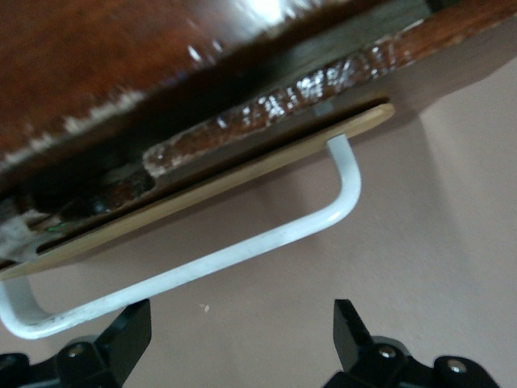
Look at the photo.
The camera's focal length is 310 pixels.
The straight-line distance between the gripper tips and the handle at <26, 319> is 9.7cm.
